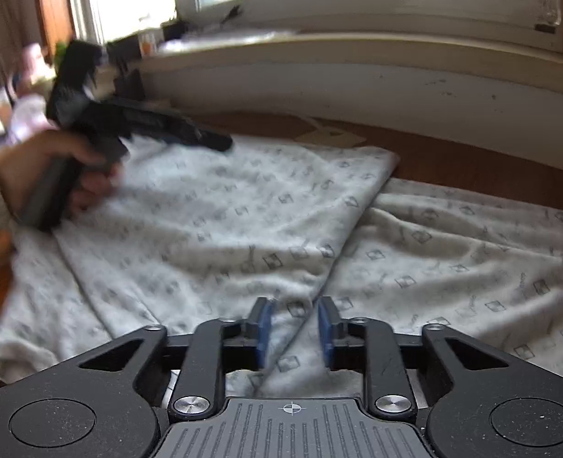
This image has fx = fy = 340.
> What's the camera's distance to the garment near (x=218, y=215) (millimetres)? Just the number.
243
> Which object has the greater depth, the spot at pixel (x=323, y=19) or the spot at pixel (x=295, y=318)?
spot at pixel (x=323, y=19)
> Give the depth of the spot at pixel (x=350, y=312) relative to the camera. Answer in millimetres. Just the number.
168
